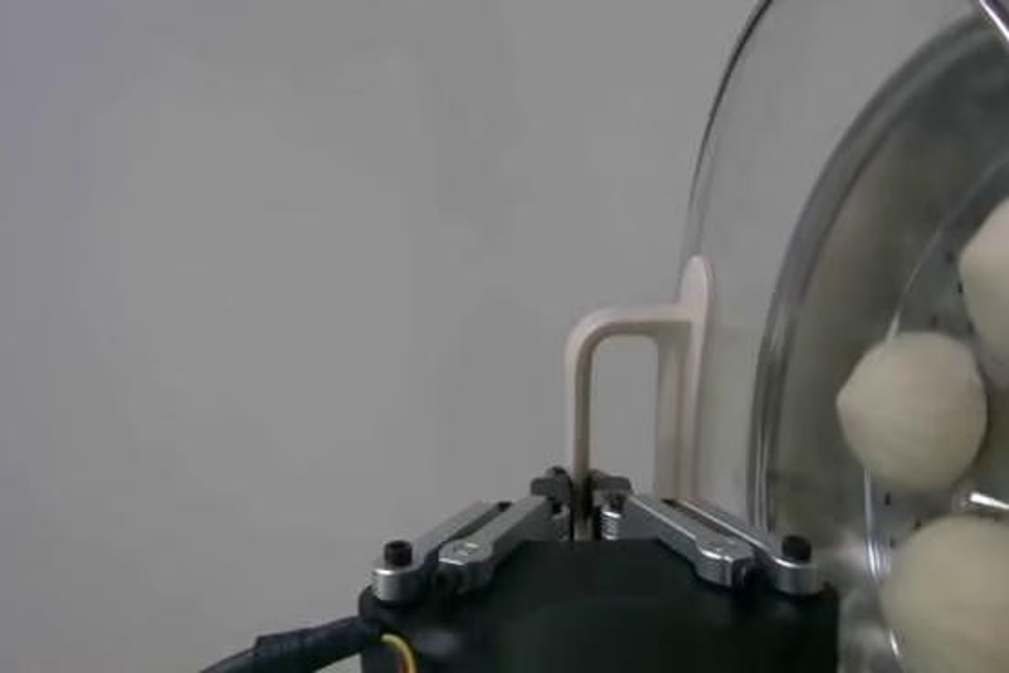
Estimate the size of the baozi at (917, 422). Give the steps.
Real size: about 7.5 cm
Endpoints: (890, 339), (940, 490)
Size in pixels = sqrt((940 - 890)^2 + (490 - 339)^2) = 159 px
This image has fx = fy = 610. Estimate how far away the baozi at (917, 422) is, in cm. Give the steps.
Depth = focal length * real size / size in pixels = 610 * 7.5 / 159 = 28.8 cm
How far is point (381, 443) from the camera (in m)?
0.573
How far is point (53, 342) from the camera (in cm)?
58.2
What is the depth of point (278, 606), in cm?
60.0
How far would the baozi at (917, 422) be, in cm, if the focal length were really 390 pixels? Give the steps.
Depth = focal length * real size / size in pixels = 390 * 7.5 / 159 = 18.4 cm
